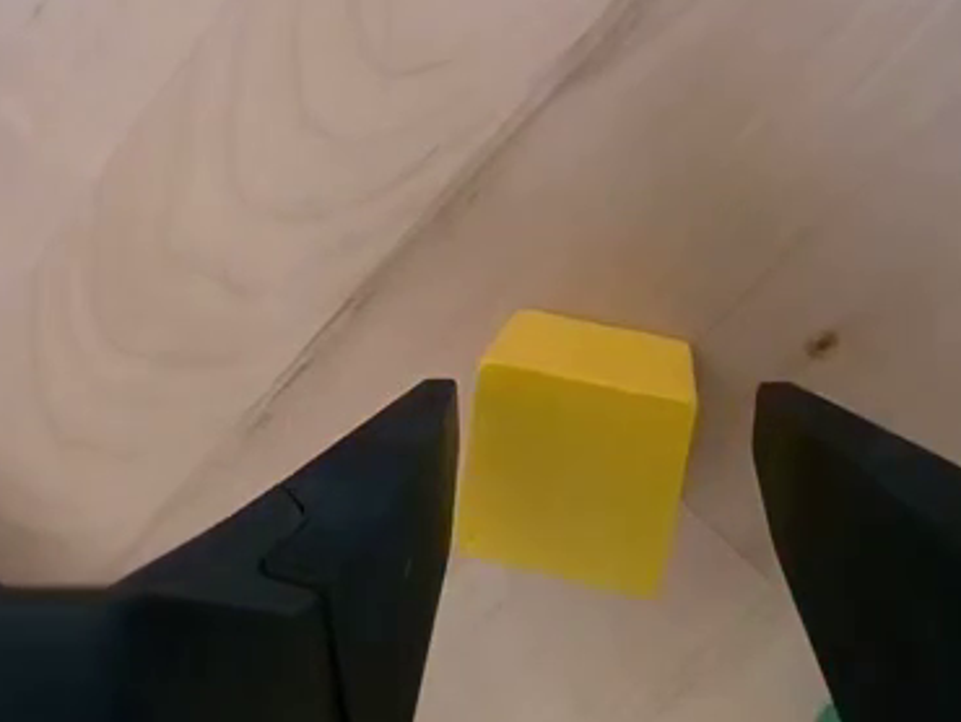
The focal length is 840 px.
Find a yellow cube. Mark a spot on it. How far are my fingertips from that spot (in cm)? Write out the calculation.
Where the fingertips would meet: at (606, 433), depth ≈ 11.0 cm
Yellow cube: at (583, 448), depth ≈ 10.7 cm
Forward = object depth - fingertip depth = 10.7 - 11.0 = -0.3 cm
Right of the fingertips ≈ -0.3 cm
Down from the fingertips ≈ 0.1 cm
Total distance = sqrt(forward^2 + right^2 + down^2) = sqrt((-0.3)^2 + (-0.3)^2 + 0.1^2) = 0.4 cm
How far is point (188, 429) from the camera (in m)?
0.15
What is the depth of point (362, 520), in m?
0.07
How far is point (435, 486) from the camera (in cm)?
9.2
